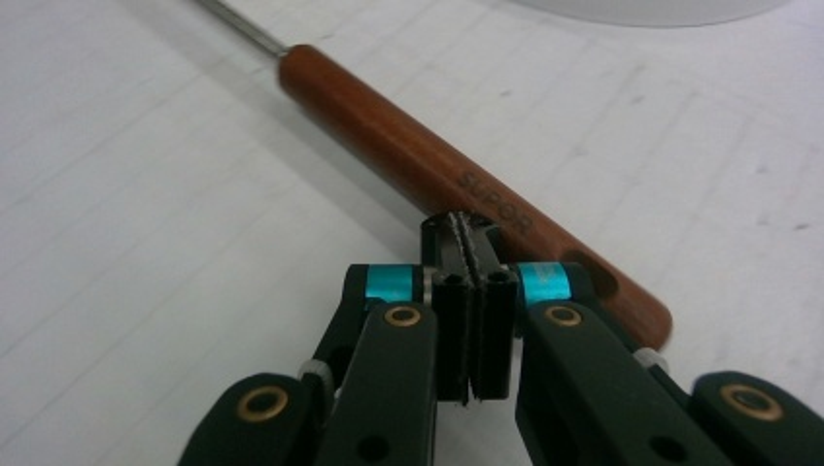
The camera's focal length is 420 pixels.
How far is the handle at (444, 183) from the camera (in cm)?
11.4
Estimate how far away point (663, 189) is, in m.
0.127
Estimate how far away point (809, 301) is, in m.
0.111
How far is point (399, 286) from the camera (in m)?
0.081
